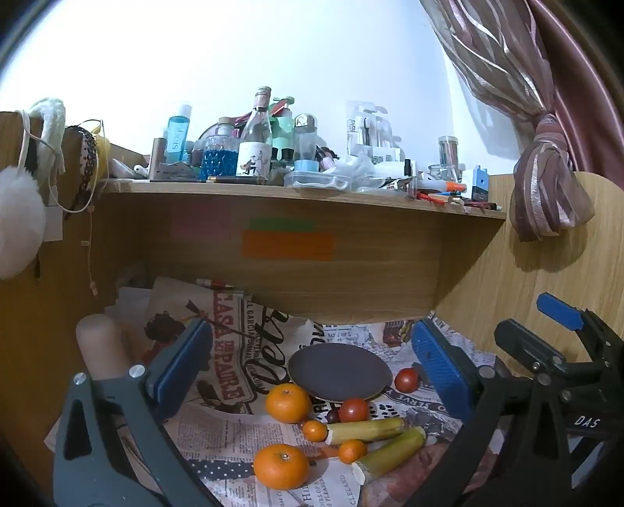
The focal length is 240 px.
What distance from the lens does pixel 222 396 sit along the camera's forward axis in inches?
13.13

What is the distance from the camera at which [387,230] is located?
56.9 cm

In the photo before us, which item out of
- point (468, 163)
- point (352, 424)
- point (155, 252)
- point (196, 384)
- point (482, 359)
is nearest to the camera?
point (352, 424)

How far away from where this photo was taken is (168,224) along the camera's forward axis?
484mm

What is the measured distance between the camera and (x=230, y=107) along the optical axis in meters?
0.47

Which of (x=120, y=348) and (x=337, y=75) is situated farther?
(x=337, y=75)

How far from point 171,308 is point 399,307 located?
0.55 meters

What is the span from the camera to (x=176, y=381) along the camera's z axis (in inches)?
2.55

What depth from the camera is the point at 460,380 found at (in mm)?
62

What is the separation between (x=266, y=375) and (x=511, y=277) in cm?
52.4

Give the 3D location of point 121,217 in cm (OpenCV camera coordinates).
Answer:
(-39.1, -7.0, 37.3)

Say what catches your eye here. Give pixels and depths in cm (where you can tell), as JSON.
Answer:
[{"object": "dark grape", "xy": [332, 416], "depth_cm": 30.2}, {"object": "dark round plate", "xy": [339, 370], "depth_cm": 43.8}, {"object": "beige cylinder", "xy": [99, 343]}, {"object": "wooden shelf", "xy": [296, 194], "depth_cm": 31.0}]

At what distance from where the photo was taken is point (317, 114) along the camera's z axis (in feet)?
1.67

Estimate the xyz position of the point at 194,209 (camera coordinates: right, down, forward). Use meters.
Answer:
(-0.267, -0.095, 0.490)

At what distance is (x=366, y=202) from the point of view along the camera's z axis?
1.068 ft

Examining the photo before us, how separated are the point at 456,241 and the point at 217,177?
56.4 cm

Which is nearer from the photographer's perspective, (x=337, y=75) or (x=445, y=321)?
(x=337, y=75)

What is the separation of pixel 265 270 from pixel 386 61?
2.199ft
